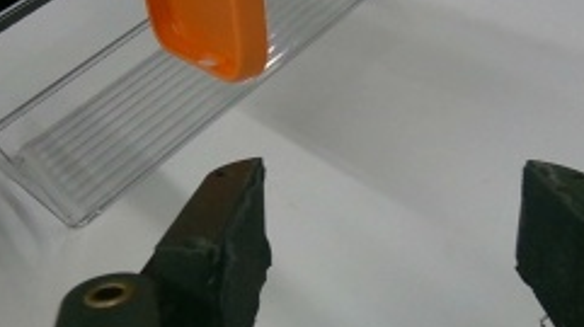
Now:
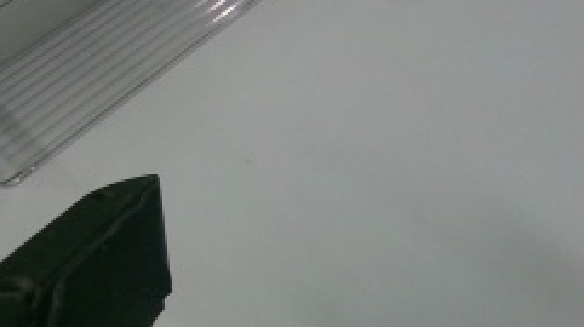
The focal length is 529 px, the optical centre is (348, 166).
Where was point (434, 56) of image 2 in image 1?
[462, 104]
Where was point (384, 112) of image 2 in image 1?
[416, 158]
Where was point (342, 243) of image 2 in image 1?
[381, 281]
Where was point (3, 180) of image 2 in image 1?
[73, 223]
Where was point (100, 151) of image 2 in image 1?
[159, 195]
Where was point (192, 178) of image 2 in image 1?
hidden
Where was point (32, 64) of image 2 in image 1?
[95, 115]
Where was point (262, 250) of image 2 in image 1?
[308, 288]
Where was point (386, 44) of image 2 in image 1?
[417, 93]
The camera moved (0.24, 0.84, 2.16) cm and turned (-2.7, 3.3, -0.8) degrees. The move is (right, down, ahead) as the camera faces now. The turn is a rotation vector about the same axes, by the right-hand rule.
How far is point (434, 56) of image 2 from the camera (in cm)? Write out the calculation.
In image 1: (462, 104)
Lens distortion: small
Without the rotation = (462, 104) rotated by (2.7, -3.3, 0.8) degrees = (432, 81)
Shift in y = 81 − 56 = 25 px
Pixels from centre = 81 − 166 = -85 px
Depth = (focal length × move down − pixels from centre × move ahead) / shift = (529 × 0.84 − (-85) × 2.16) / 25 = (444.36 − (-183.6)) / 25 = 627.96 / 25 = 25.1 cm
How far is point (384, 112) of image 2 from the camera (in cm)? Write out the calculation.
In image 1: (416, 158)
Lens distortion: small
Without the rotation = (416, 158) rotated by (2.7, -3.3, 0.8) degrees = (386, 134)
Shift in y = 134 − 112 = 22 px
Pixels from centre = 134 − 166 = -32 px
Depth = (focal length × move down − pixels from centre × move ahead) / shift = (529 × 0.84 − (-32) × 2.16) / 22 = (444.36 − (-69.12)) / 22 = 513.48 / 22 = 23.3 cm
